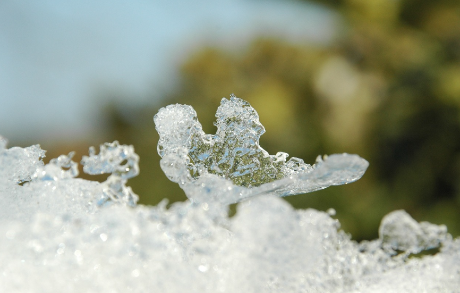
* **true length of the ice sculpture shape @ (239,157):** 5cm
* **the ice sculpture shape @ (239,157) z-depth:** 16cm
